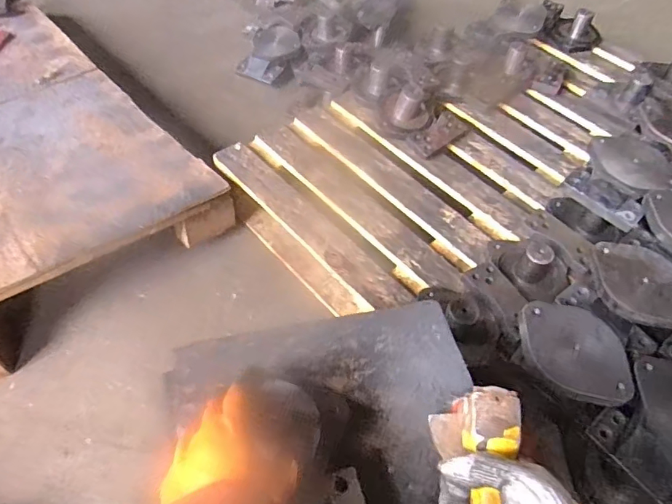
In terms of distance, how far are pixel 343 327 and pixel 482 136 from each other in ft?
2.374

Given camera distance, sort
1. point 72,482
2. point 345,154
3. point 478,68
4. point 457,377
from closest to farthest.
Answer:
point 457,377 → point 72,482 → point 345,154 → point 478,68

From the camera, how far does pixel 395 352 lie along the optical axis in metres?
0.621

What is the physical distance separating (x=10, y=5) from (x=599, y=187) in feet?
5.264

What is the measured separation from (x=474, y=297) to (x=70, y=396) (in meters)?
0.735

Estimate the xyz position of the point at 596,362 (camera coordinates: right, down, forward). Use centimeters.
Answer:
(36.1, 15.3, 68.0)

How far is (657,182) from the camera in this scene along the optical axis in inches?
36.37

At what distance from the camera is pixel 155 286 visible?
99.6 cm

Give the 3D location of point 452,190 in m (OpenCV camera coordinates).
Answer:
(0.250, -0.132, 1.052)

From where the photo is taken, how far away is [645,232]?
87.7cm

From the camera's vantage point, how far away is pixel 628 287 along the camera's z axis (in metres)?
0.759

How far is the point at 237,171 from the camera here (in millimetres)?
1034

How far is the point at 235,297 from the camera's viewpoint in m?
1.015

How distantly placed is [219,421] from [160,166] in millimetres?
730

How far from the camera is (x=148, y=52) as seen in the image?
1.550 metres

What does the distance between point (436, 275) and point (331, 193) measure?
10.89 inches

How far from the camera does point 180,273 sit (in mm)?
1009

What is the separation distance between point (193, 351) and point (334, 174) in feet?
1.804

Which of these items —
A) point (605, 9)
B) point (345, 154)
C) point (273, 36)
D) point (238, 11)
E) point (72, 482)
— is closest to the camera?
point (72, 482)

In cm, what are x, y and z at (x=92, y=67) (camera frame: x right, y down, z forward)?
(-64.1, -48.5, 129.5)

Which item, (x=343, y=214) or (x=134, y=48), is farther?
(x=134, y=48)

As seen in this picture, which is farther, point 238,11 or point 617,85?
point 238,11

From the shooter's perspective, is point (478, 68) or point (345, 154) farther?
point (478, 68)
